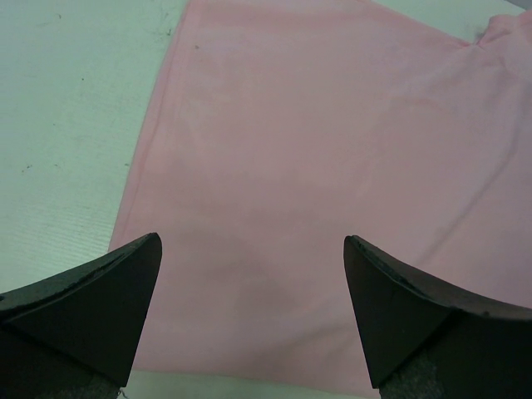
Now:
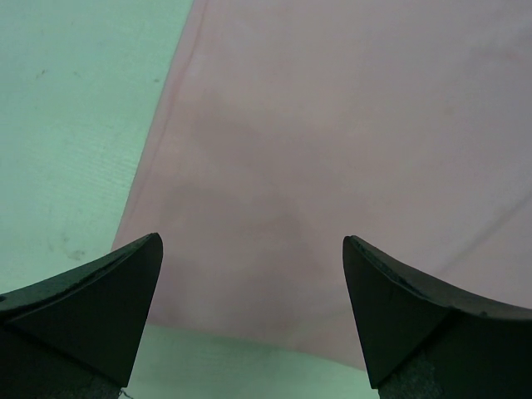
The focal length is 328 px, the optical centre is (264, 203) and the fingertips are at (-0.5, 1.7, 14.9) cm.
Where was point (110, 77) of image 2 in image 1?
[86, 166]
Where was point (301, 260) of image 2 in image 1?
[267, 298]
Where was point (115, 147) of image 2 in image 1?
[91, 225]
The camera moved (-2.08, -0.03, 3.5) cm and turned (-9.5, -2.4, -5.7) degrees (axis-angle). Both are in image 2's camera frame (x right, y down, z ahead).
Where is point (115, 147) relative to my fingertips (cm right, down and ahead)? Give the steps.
Same point in image 1: (91, 225)
Lens distortion: small
Without the rotation = (91, 225) rotated by (9.5, 2.4, 5.7) degrees = (108, 154)
Parallax in x = 108 - 115 = -7 px, too small to triangulate
Depth ≈ 21.8 cm
Right of the camera = (x - centre x) * depth / focal length = (115 - 264) * 21.8 / 328 = -9.9 cm
Down from the camera = (y - centre y) * depth / focal length = (147 - 203) * 21.8 / 328 = -3.7 cm
Offset = (right, down, depth) - fingertips = (-9.9, -3.7, 21.8) - (-0.5, 1.7, 14.9) = (-9.4, -5.4, 6.9) cm
Would the fingertips close on that exact spot? no
